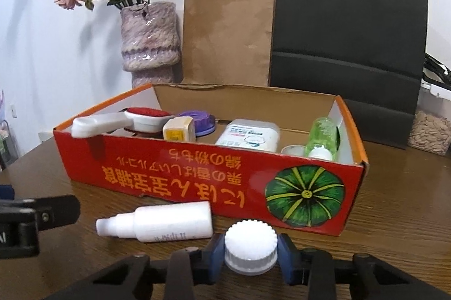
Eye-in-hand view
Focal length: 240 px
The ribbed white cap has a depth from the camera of 0.133 m.
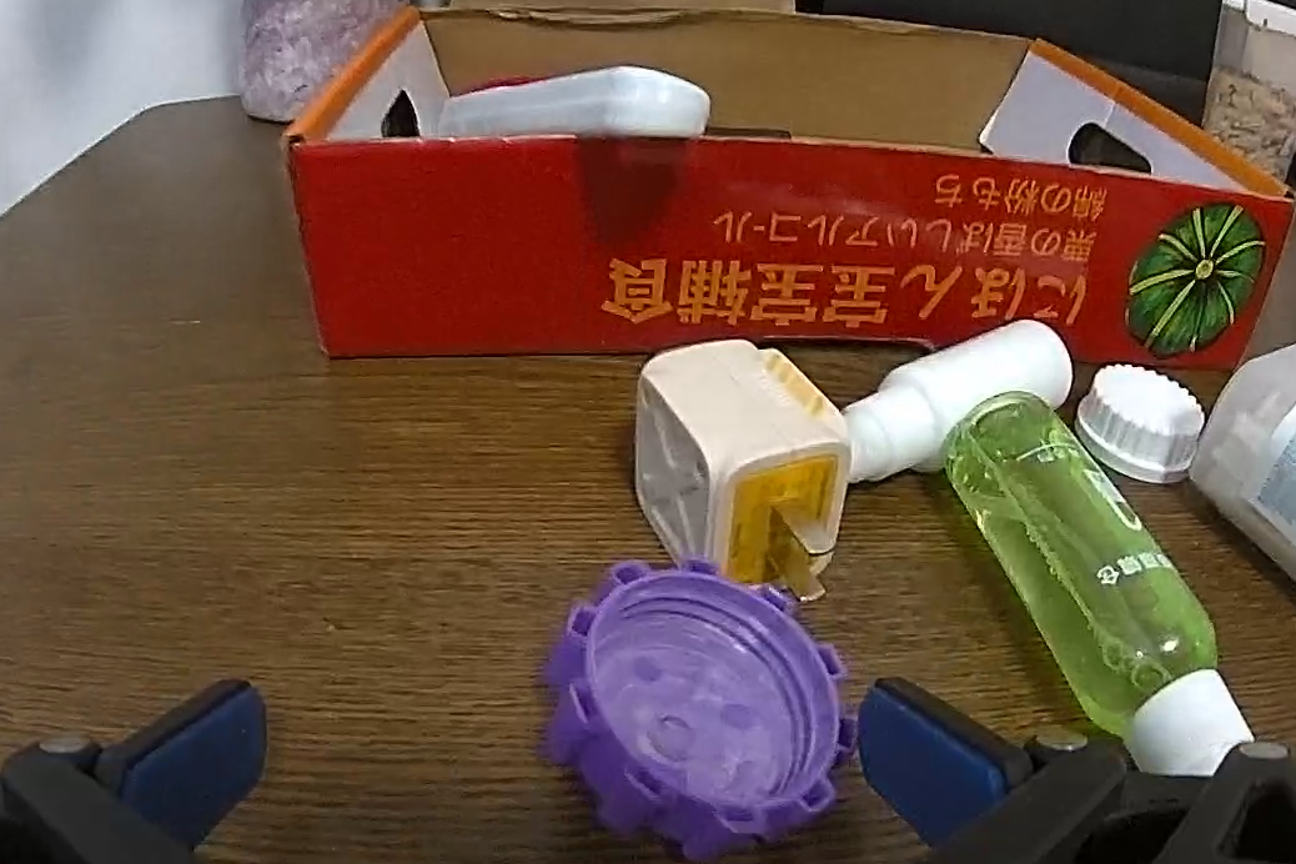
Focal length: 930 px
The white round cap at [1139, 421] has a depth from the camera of 0.223 m.
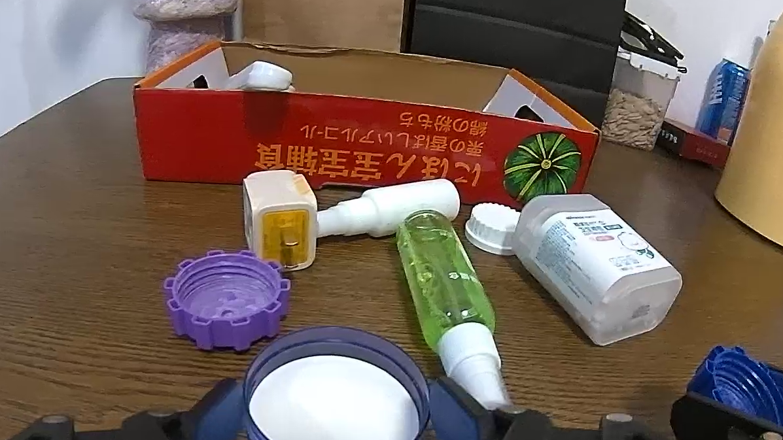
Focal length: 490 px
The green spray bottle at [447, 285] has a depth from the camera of 0.204 m.
